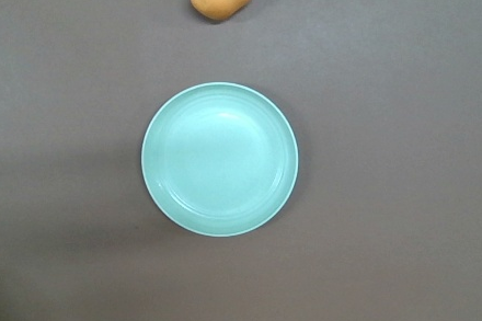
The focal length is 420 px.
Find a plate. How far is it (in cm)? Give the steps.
Location: (219, 159)
Edge pixels: (144, 178), (296, 140)
Size in pixels = √((296 - 144)² + (178 - 140)²) = 157 px
Physical size ≈ 19.9 cm
Depth = focal length × physical size / size in pixels = 420 × 19.9 / 157 = 53.2 cm
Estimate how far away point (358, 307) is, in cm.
61.3
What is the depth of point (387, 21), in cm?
51.8
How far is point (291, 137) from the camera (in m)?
0.531
